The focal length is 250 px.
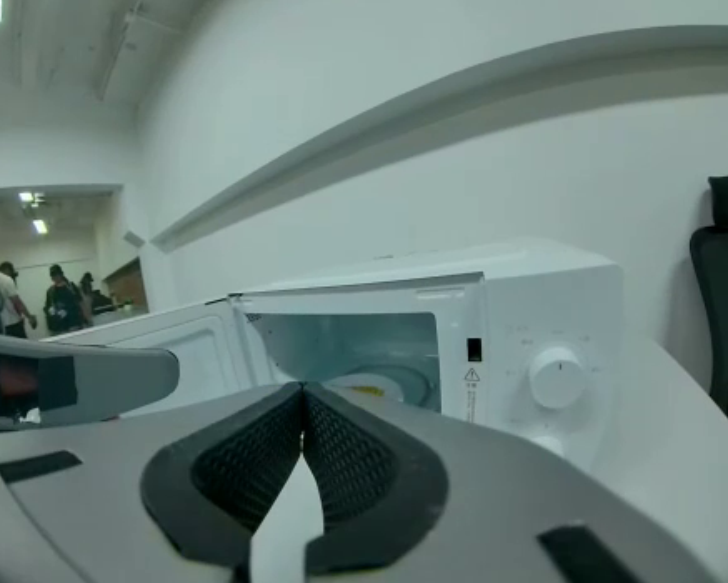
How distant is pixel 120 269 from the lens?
2621 mm

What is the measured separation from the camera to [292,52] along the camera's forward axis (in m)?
0.756

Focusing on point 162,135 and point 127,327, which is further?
point 162,135

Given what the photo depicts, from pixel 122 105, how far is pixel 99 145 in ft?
1.948

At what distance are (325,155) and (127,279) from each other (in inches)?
139.50

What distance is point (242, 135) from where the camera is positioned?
39.17 inches

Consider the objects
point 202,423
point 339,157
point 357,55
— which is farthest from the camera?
point 339,157

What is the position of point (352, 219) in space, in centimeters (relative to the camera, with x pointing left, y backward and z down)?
(4.2, -101.4, -29.7)

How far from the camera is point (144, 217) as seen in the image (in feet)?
5.963

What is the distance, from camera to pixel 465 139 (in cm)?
75.3

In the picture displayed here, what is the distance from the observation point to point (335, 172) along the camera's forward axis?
990 millimetres

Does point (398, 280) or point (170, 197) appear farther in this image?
point (170, 197)

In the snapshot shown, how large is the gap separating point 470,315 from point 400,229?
0.766 meters

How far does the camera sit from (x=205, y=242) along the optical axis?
1564 millimetres

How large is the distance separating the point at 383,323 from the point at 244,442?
0.498 m

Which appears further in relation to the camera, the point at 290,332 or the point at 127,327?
the point at 290,332

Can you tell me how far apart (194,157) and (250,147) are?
623 millimetres

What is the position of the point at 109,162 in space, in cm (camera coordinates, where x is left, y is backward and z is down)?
(244.3, -145.7, -122.2)

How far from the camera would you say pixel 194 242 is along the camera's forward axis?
5.399ft

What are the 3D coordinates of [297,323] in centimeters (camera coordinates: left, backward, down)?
(13.2, -49.9, 6.8)

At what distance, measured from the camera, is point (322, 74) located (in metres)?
0.739

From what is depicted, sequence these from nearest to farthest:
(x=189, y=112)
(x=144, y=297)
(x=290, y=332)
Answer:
(x=290, y=332) → (x=189, y=112) → (x=144, y=297)

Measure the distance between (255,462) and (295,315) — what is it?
1.405 ft
